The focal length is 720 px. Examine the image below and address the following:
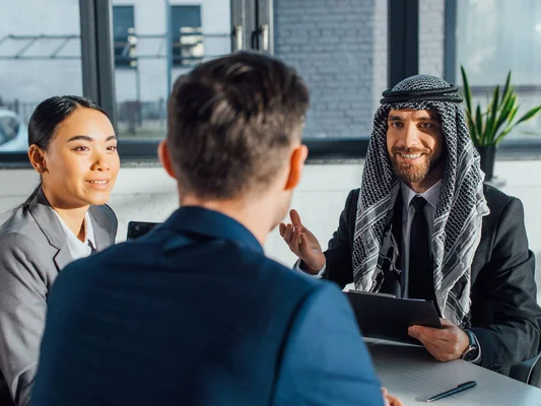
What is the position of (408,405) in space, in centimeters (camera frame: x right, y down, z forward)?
(28, 40, 143)

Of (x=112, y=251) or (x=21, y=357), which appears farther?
(x=21, y=357)

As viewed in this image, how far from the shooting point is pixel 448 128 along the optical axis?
6.83 ft

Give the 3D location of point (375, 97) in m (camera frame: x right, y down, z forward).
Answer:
(0.75, -0.76, 5.17)

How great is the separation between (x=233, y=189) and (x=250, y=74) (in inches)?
5.2

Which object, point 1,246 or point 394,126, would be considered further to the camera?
point 394,126

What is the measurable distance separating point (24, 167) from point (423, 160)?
2.71 m

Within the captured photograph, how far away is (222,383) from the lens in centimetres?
72

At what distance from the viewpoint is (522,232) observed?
6.68ft

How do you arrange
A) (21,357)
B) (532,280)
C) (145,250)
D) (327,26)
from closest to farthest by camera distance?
(145,250) → (21,357) → (532,280) → (327,26)

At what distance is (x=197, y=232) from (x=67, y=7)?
3.87m

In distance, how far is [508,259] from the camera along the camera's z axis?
6.50 ft

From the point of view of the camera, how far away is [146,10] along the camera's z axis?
4406 mm

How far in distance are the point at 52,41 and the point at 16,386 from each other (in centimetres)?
323

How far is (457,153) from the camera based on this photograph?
6.89 feet

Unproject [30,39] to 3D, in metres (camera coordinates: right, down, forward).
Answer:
(-1.43, -0.98, 4.33)

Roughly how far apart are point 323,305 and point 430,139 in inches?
59.1

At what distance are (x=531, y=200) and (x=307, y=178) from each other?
139 cm

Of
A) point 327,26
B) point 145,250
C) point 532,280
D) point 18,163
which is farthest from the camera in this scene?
point 327,26

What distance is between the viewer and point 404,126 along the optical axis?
2163 mm

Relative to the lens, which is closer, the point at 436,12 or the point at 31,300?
the point at 31,300

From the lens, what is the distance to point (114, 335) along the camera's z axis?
79 centimetres

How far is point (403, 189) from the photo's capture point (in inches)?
87.7
